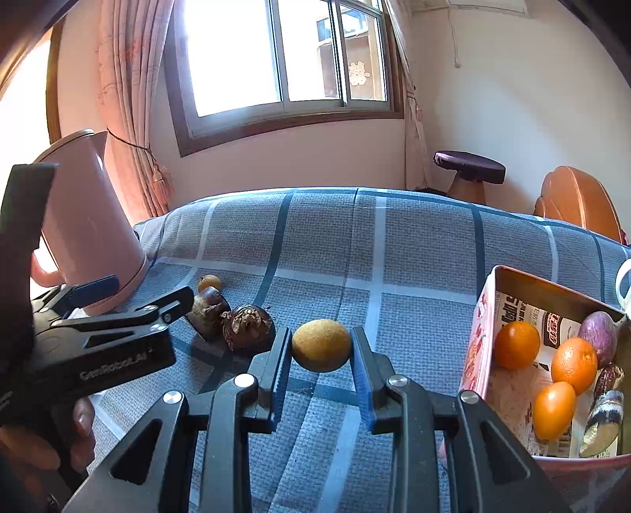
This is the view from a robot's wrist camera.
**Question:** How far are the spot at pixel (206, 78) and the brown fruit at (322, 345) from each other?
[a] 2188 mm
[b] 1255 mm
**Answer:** [b]

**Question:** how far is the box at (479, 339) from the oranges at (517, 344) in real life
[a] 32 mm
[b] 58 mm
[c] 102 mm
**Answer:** [a]

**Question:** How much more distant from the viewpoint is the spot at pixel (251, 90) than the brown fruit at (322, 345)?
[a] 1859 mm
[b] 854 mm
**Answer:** [b]

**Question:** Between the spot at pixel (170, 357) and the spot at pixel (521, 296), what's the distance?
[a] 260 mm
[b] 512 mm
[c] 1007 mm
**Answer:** [a]

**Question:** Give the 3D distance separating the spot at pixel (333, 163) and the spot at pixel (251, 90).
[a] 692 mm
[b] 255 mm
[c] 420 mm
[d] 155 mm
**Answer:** [a]

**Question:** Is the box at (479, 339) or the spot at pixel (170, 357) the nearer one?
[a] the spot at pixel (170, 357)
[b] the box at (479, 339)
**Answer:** [a]

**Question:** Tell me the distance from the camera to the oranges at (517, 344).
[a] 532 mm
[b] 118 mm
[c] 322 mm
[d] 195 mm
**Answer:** [b]

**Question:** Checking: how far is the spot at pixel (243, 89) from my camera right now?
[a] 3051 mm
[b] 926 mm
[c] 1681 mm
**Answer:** [b]

